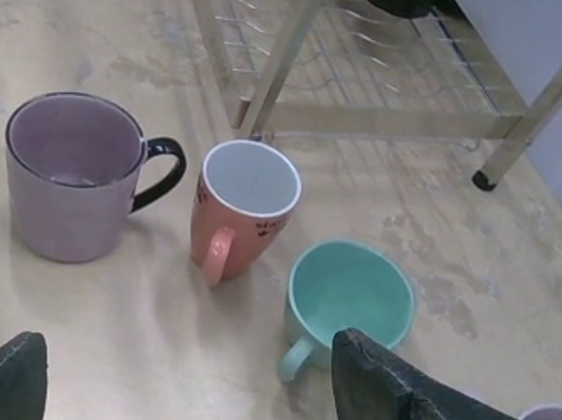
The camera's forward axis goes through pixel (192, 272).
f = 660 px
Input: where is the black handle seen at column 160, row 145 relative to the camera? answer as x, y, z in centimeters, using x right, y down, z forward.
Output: [-2.2, -8.7, 45.2]
